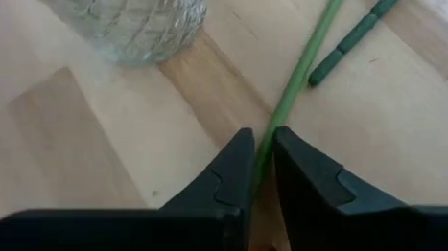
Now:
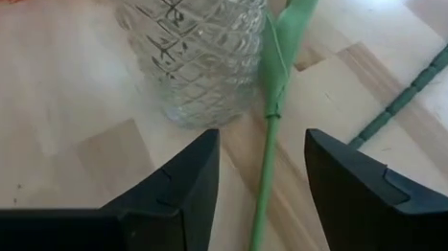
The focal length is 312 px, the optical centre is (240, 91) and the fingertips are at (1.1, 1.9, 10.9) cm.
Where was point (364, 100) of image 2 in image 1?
[342, 3]
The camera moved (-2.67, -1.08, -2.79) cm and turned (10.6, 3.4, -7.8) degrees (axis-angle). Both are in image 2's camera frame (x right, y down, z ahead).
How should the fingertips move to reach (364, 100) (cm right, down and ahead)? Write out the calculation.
Match in image 1: (342, 3)
Lens distortion: small
Corrected for the turn = (342, 3) rotated by (-10.6, -3.4, 7.8) degrees = (326, 76)
Disparity in x = 326 − 364 = -38 px
Pixels from centre = 326 − 240 = 86 px
Depth = (focal length × move right − pixels from centre × move ahead) ÷ disparity = (312 × (-2.67) − 86 × (-2.79)) ÷ (-38) = (-833.04 − (-239.94)) ÷ (-38) = -593.1 ÷ (-38) = 15.6 cm
Right of the camera = (x − centre x) × depth ÷ focal length = (364 − 240) × 15.6 ÷ 312 = 6.2 cm
Down from the camera = (y − centre y) × depth ÷ focal length = (100 − 91) × 15.6 ÷ 312 = 0.5 cm
Offset = (right, down, depth) − fingertips = (6.2, 0.5, 15.6) − (1.1, 1.9, 10.9) = (5.1, -1.4, 4.7) cm
If I closed now, would that point be between the fingertips? no
